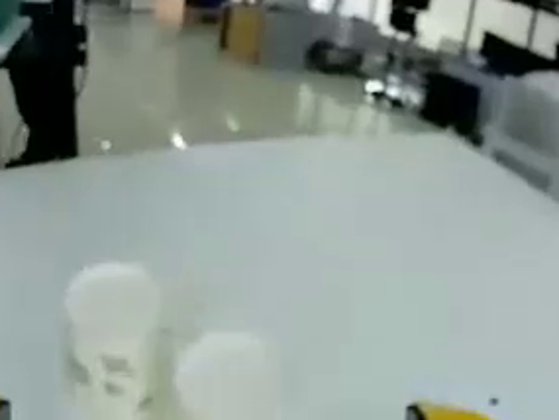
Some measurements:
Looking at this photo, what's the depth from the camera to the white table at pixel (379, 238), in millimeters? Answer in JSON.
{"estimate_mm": 461}
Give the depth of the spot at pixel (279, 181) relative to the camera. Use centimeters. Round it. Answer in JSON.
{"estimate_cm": 53}
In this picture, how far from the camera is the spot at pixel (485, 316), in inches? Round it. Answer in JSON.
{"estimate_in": 15}
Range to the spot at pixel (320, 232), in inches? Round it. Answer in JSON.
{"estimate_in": 17}
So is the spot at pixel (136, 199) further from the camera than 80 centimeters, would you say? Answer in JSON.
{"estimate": false}
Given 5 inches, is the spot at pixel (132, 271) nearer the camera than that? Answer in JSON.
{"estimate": false}
